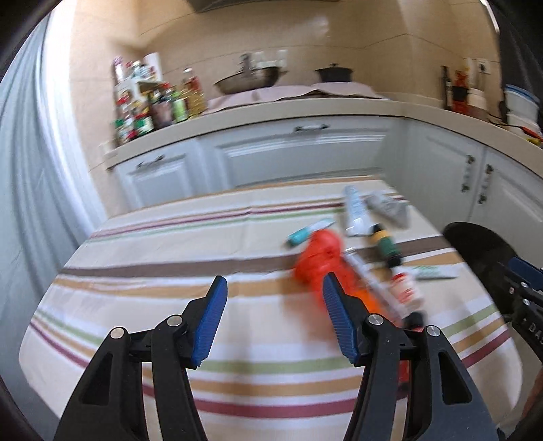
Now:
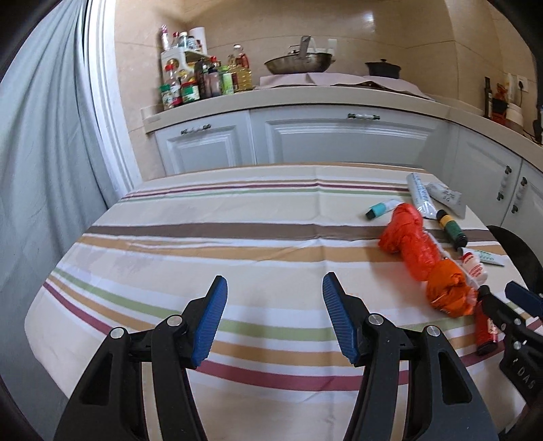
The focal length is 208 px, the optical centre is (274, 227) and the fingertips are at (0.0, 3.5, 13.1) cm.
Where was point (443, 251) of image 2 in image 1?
[367, 275]
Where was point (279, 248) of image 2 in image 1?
[200, 286]
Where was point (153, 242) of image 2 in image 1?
[108, 283]
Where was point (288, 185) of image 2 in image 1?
[223, 216]
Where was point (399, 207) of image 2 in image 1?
[311, 235]
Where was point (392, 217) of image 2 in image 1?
[304, 246]
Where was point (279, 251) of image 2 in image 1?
[199, 289]
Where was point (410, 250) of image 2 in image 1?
[321, 281]
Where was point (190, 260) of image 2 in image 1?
[134, 300]
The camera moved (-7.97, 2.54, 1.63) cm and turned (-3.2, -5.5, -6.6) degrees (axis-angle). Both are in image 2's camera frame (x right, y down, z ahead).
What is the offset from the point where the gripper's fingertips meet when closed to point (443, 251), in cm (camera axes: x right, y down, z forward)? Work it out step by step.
Same point in image 1: (367, 275)
Lens distortion: too large to triangulate
Depth by eye ≈ 17.6 cm
Right of the camera ≈ 18.9 cm
Down from the camera ≈ 2.6 cm
From the fingertips = (right, down, depth) − fingertips = (18.9, 2.6, 17.6) − (0.0, 3.5, 13.1) = (18.9, -0.9, 4.5) cm
Would the fingertips close on that exact spot? no
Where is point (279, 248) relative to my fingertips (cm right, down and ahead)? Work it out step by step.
Same point in image 1: (200, 286)
Lens distortion: too large to triangulate
Depth by eye ≈ 23.3 cm
Right of the camera = (x − centre x) × depth / focal length = (279 − 274) × 23.3 / 208 = 0.6 cm
Down from the camera = (y − centre y) × depth / focal length = (248 − 227) × 23.3 / 208 = 2.4 cm
From the fingertips = (right, down, depth) − fingertips = (0.6, 2.4, 23.3) − (0.0, 3.5, 13.1) = (0.6, -1.1, 10.2) cm
Would the fingertips close on that exact spot? no
